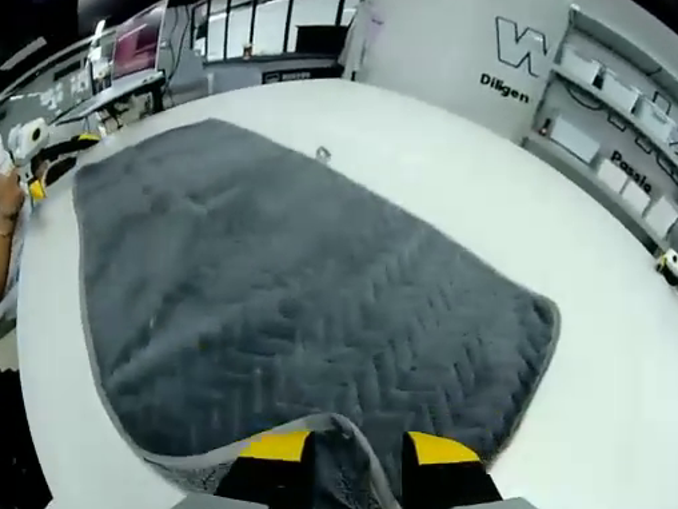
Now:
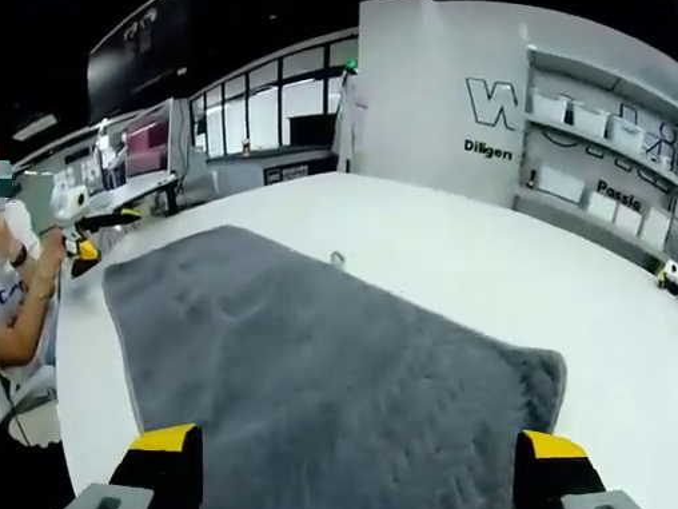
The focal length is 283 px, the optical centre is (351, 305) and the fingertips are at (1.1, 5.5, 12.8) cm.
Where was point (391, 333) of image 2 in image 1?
[372, 232]
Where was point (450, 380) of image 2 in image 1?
[434, 293]
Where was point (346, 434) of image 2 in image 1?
[307, 337]
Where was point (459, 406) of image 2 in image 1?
[443, 324]
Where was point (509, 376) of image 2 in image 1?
[500, 305]
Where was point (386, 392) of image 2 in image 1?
[358, 295]
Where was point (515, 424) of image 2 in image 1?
[502, 359]
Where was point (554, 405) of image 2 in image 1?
[545, 351]
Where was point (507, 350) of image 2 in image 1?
[499, 278]
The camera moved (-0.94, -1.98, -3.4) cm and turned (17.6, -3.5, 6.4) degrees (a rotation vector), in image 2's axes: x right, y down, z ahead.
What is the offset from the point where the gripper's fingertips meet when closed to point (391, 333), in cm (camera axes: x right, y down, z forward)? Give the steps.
Same point in image 1: (372, 232)
Lens distortion: too large to triangulate
Depth by eye ≈ 29.9 cm
Right of the camera = (x - centre x) × depth / focal length = (391 - 351) × 29.9 / 283 = 4.2 cm
Down from the camera = (y - centre y) × depth / focal length = (333 - 305) × 29.9 / 283 = 3.0 cm
From the fingertips = (right, down, depth) - fingertips = (4.2, 3.0, 29.9) - (1.1, 5.5, 12.8) = (3.1, -2.5, 17.1) cm
Would the fingertips close on that exact spot? no
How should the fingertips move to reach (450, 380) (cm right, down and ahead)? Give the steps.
Same point in image 1: (434, 293)
Lens distortion: small
With the camera's turn undone = (434, 293) rotated by (-17.6, 3.5, -6.4) degrees = (459, 371)
Disparity in x = 459 - 450 = 9 px, too small to triangulate
Depth by eye ≈ 24.5 cm
Right of the camera ≈ 9.1 cm
Down from the camera ≈ 6.9 cm
From the fingertips = (right, down, depth) - fingertips = (9.1, 6.9, 24.5) - (1.1, 5.5, 12.8) = (8.0, 1.4, 11.7) cm
Would the fingertips close on that exact spot? no
